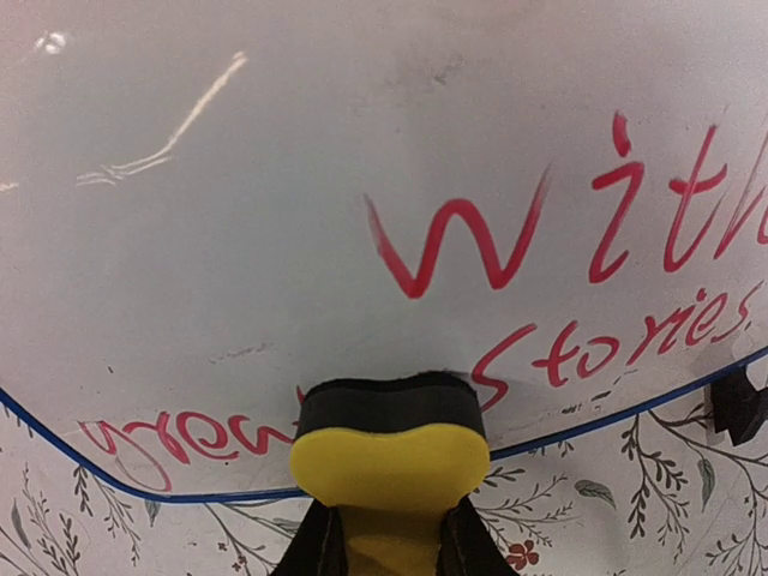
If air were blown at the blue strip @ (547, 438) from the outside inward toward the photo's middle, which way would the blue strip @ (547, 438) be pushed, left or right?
Left.
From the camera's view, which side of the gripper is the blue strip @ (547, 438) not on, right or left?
Left.
